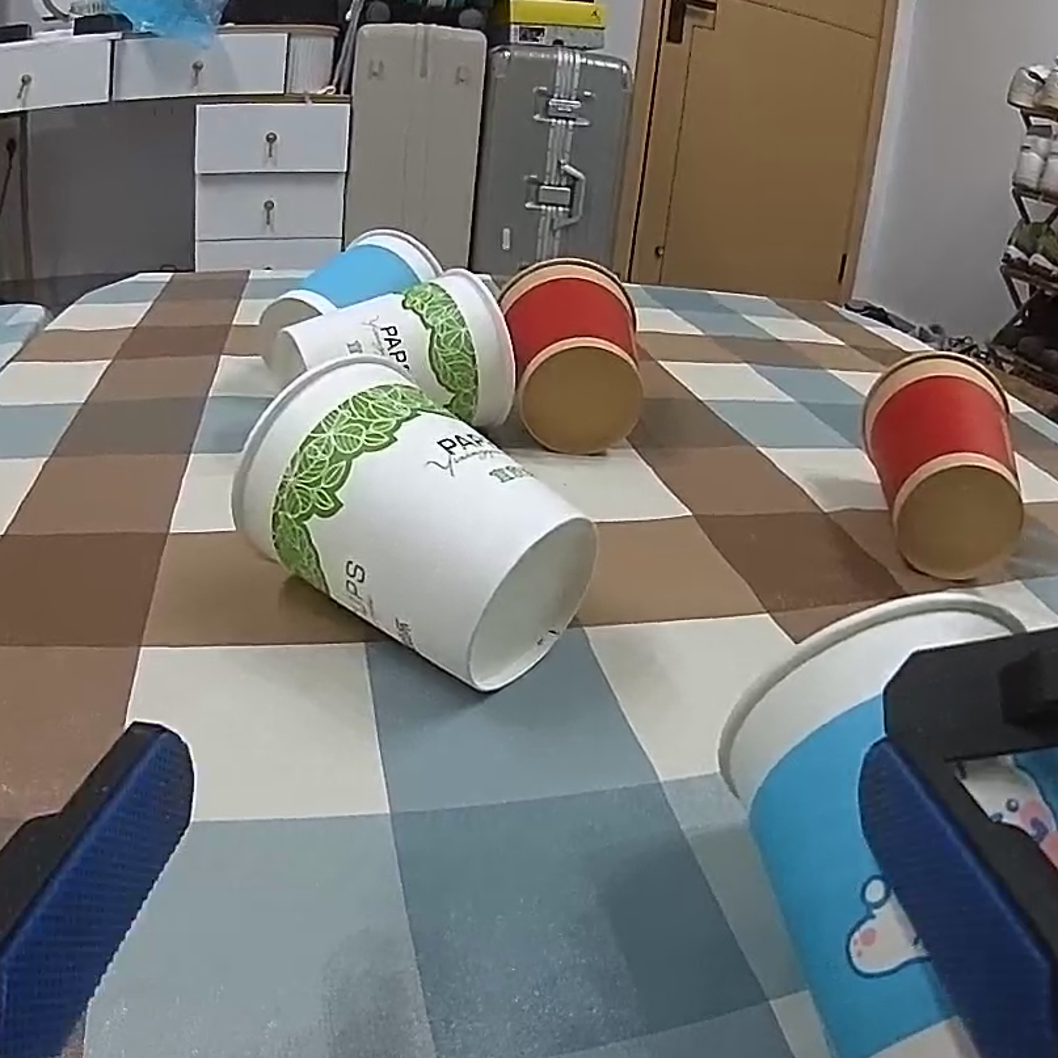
Sweeping upward from the bottom border of the picture, would the red cup at pixel (570, 311) be reached after the white-and-green cup at pixel (366, 488)? Answer: yes
Treating the image as a 2D array with row 0 at the bottom, is the white-and-green cup at pixel (366, 488) in a higher-numbered row than the red cup at pixel (570, 311)? Answer: no
To swap the places of the white-and-green cup at pixel (366, 488) and the red cup at pixel (570, 311), which way in the image must the red cup at pixel (570, 311) move, right or left? Answer: left
In 'from the camera, the red cup at pixel (570, 311) is on the ___ of the white-and-green cup at pixel (366, 488)', which option is correct, right or left? Answer: right
